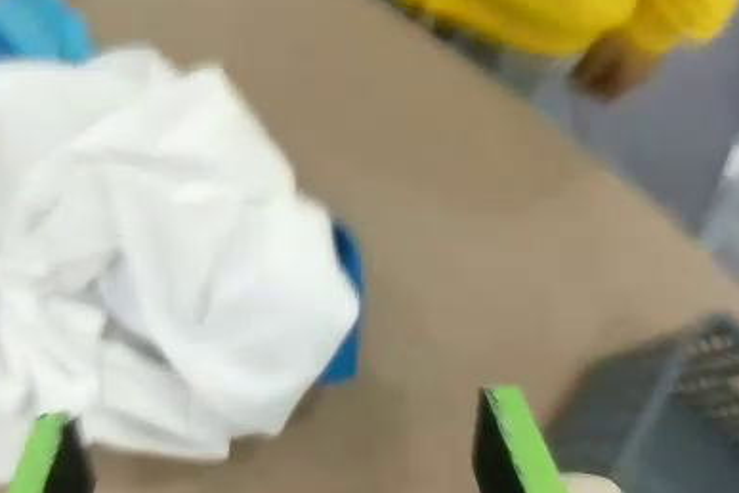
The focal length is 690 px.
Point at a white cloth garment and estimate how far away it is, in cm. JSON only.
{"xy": [109, 245], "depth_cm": 33.0}
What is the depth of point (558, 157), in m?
0.468
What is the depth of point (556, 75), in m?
0.700
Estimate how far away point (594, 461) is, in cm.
32.1
